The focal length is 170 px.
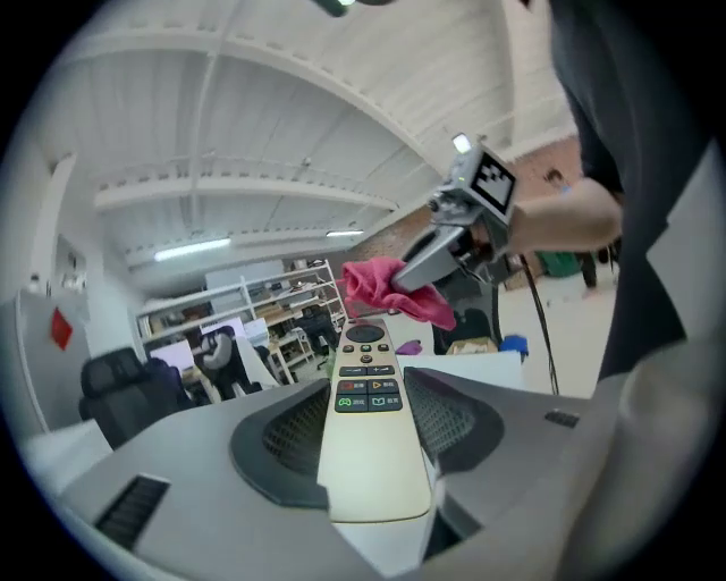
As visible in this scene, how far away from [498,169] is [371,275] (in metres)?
0.166

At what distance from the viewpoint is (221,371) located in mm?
1089

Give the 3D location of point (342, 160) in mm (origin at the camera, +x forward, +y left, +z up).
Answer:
(2168, 350, 1892)

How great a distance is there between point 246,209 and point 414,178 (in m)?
3.405

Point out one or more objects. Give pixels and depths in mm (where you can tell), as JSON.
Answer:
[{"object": "cloth", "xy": [388, 292], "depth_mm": 181}, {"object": "remote", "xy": [368, 419]}]

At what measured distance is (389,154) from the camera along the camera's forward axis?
2.359 meters

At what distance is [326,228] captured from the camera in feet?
14.490

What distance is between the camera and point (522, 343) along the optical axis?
56.1 centimetres

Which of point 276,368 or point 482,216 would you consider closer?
point 482,216

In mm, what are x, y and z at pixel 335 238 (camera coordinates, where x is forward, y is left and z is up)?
(5084, 936, 1531)

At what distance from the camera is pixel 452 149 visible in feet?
8.093

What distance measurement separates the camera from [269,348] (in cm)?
194.8

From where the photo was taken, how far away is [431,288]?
0.629 feet

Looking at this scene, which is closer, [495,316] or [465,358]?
[465,358]

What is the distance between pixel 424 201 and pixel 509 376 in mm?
4715

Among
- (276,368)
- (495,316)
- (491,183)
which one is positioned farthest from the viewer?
(276,368)

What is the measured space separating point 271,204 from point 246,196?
1.658ft

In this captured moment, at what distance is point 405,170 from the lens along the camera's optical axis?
2968 millimetres
